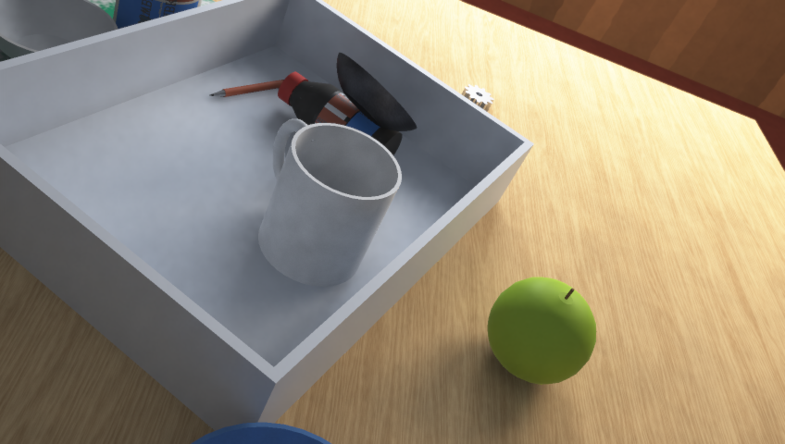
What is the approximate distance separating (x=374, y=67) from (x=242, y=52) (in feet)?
0.441

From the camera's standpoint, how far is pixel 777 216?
3.242ft

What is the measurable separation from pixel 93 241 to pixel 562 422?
36.2cm

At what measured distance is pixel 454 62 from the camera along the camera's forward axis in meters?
0.964

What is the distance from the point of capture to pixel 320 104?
0.697 meters

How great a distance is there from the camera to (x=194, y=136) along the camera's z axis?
66.3cm

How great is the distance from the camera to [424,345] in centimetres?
58.9

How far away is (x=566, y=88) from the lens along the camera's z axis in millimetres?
1034

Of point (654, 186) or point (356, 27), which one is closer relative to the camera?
point (356, 27)

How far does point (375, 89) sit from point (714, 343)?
40.8 centimetres

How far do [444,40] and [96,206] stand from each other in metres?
0.570

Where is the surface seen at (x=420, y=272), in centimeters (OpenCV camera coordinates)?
(2.3, 4.1, 62.2)

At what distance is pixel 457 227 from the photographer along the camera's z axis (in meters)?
0.640

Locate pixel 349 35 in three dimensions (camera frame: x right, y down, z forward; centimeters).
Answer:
(-4.3, -18.8, 77.2)

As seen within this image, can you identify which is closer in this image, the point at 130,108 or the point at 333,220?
the point at 333,220

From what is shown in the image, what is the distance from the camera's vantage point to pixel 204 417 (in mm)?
470

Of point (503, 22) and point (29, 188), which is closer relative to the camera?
point (29, 188)
